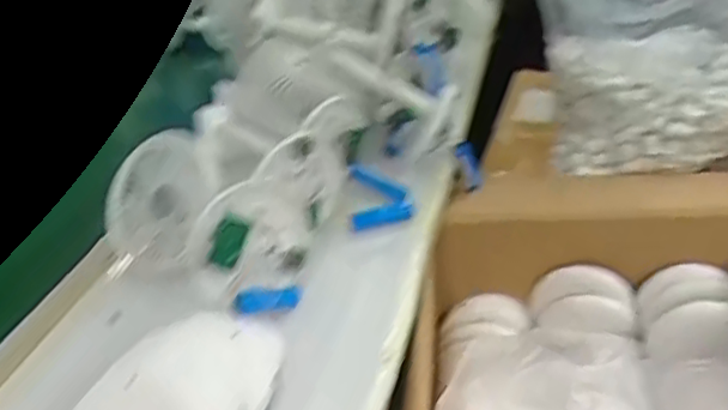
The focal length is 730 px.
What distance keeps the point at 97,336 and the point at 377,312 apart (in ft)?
0.83

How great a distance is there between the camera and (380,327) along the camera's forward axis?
0.68 m

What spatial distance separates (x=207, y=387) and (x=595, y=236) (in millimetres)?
491

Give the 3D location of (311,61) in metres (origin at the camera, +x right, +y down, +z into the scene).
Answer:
(-0.056, -0.155, 0.792)

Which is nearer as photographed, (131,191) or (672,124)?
(131,191)

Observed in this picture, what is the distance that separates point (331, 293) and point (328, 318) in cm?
2.5

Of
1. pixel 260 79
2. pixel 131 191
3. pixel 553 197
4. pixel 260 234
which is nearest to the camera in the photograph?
pixel 260 234

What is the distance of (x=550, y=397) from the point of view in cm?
71.3

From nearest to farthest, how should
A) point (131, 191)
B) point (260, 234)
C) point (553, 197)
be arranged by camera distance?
1. point (260, 234)
2. point (131, 191)
3. point (553, 197)

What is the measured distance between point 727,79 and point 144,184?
2.250 ft

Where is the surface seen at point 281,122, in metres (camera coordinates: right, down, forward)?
(-0.087, -0.087, 0.780)

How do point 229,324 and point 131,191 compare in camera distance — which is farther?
point 131,191

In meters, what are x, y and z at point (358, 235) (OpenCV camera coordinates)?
(-0.005, 0.030, 0.731)

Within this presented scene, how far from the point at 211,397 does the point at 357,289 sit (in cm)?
24.3

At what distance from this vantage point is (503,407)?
712 millimetres

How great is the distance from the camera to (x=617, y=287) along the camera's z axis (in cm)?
80.2

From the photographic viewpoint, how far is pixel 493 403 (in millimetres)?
713

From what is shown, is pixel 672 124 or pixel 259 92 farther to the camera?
pixel 672 124

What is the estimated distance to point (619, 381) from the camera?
0.74m

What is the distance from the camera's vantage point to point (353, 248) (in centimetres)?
72.1

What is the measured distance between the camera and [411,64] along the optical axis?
868 mm

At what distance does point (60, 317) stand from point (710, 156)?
76.6 cm

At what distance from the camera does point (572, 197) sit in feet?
2.87
